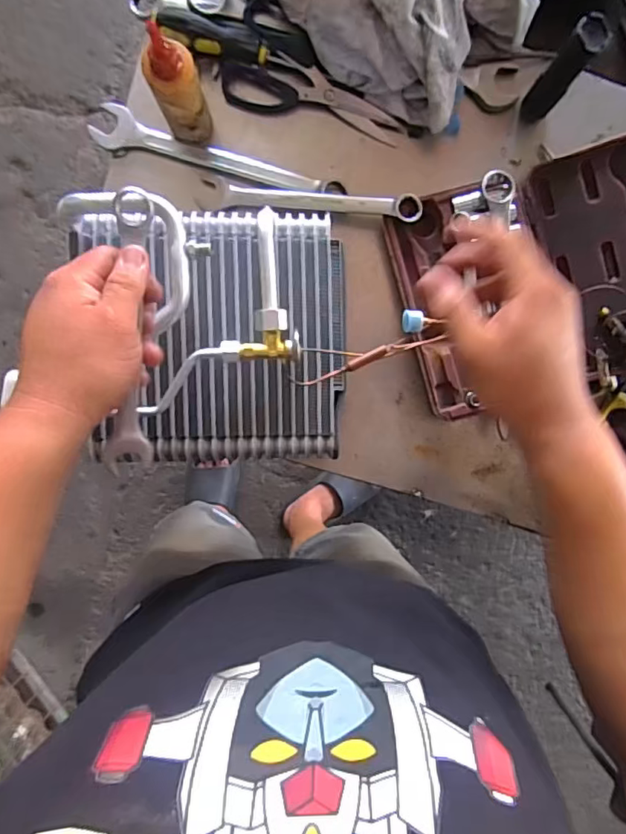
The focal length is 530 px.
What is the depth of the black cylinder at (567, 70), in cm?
51.5
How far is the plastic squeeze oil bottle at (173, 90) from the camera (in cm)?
48.9
